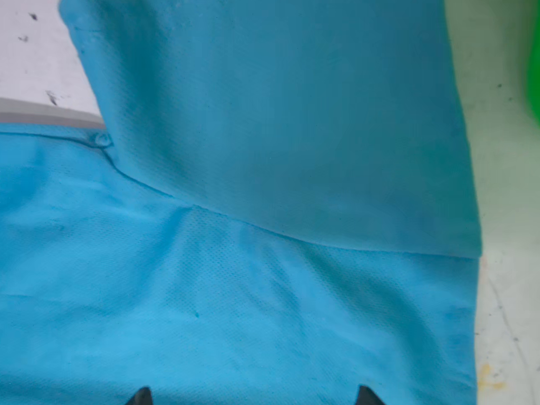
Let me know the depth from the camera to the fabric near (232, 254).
About 14.2 centimeters
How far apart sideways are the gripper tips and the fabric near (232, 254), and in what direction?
0.9 centimeters left
